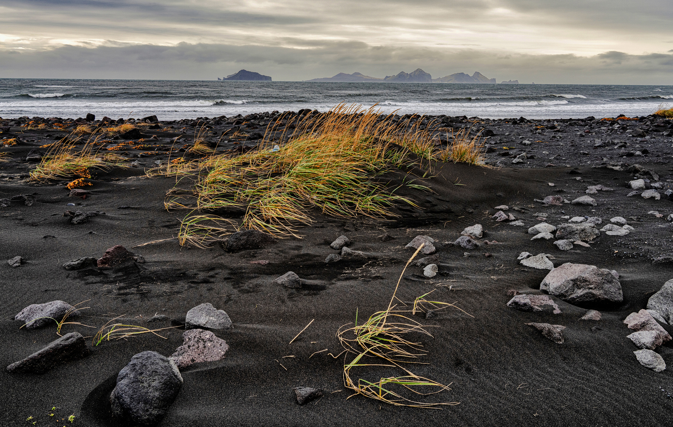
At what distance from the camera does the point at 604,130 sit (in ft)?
33.2

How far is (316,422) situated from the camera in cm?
127

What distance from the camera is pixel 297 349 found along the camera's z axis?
1.64 metres

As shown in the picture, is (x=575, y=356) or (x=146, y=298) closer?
(x=575, y=356)

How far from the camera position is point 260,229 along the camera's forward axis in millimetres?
3029

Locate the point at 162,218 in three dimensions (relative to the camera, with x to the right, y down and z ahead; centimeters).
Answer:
(-155, 4, 328)

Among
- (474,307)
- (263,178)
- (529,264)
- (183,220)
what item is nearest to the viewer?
(474,307)

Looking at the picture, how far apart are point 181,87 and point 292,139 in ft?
126

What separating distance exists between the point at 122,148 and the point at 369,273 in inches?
241

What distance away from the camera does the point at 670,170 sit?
5.13 metres

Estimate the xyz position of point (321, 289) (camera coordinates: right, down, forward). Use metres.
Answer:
(-0.09, 0.45, 2.19)

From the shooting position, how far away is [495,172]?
502cm

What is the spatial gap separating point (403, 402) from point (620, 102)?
34775mm

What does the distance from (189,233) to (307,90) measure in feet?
127

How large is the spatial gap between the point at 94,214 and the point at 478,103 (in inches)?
1046

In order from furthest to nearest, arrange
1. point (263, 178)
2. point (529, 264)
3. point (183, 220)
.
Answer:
1. point (263, 178)
2. point (183, 220)
3. point (529, 264)

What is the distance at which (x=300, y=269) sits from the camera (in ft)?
8.05

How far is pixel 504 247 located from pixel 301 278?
5.20 feet

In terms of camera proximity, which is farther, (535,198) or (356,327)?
(535,198)

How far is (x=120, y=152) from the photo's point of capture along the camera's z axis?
6.31 meters

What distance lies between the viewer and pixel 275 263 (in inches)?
99.0

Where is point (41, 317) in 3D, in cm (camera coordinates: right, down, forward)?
(-135, 48, 169)
